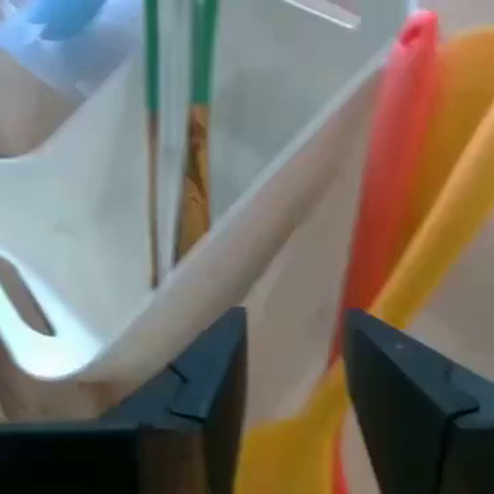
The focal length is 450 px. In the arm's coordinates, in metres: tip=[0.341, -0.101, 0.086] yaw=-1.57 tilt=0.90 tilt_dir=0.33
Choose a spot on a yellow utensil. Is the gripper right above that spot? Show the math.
Yellow utensil: at (457, 218)
Spot straight below the gripper: (365, 384)
Gap right in the picture: about 0.041 m
Gap up in the picture: about 0.030 m
Picture right, in the arm's axes = (cos(yaw), sin(yaw)) = (cos(-1.57), sin(-1.57)) = (0.001, -1.000)
Picture up, in the arm's axes = (-sin(yaw), cos(yaw)) = (1.000, 0.001)
Move = gap right * picture right + gap up * picture up = 0.041 * (0.001, -1.000) + 0.030 * (1.000, 0.001) = (0.030, -0.041) m
Target = tip + move = (0.341, -0.101) + (0.030, -0.041) = (0.371, -0.142) m
Distance to move = sqrt(0.030^2 + (-0.041)^2) = 0.051 m
Lined up (within 0.02 m)? 0.051 >= 0.02, so no
